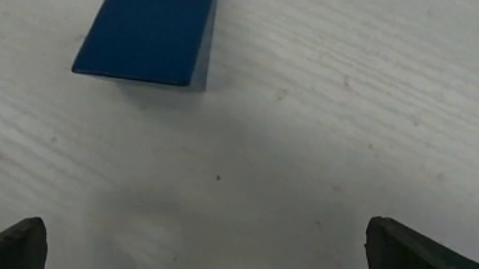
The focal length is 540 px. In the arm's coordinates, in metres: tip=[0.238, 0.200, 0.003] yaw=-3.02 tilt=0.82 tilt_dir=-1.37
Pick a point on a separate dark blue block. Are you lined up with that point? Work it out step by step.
Separate dark blue block: at (150, 36)
Going straight down, the gripper lands at: (213, 211)
Gap right in the image ≈ -0.014 m
Gap up in the image ≈ 0.049 m
Image right, in the arm's axes = (cos(yaw), sin(yaw)) = (cos(-3.02), sin(-3.02)) = (-0.993, -0.121)
Image up, in the arm's axes = (-sin(yaw), cos(yaw)) = (0.121, -0.993)
Move = gap right * image right + gap up * image up = -0.014 * (-0.993, -0.121) + 0.049 * (0.121, -0.993) = (0.020, -0.047) m
New position = tip + move = (0.238, 0.200) + (0.020, -0.047) = (0.258, 0.153) m
Distance to move = sqrt(0.020^2 + (-0.047)^2) = 0.051 m
Lined up (within 0.02 m)? 0.051 >= 0.02, so no
